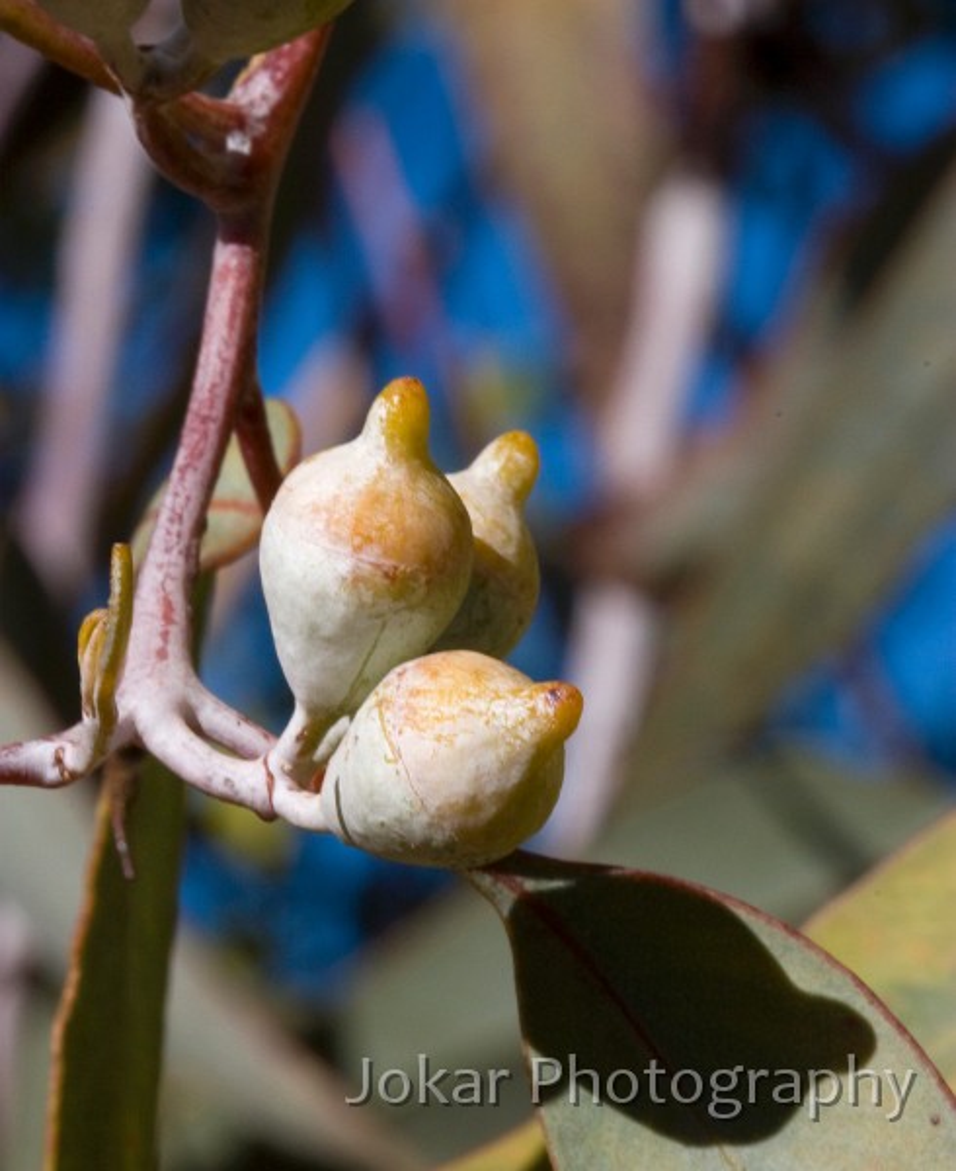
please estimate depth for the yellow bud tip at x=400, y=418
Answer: About 158 mm.
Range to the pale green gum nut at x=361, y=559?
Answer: About 157 mm.
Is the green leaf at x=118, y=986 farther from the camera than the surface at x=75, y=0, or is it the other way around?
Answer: The green leaf at x=118, y=986.
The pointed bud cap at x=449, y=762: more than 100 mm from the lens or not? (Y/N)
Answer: Y.
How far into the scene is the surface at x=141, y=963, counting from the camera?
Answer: About 208 mm.
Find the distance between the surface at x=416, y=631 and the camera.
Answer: About 159 mm.
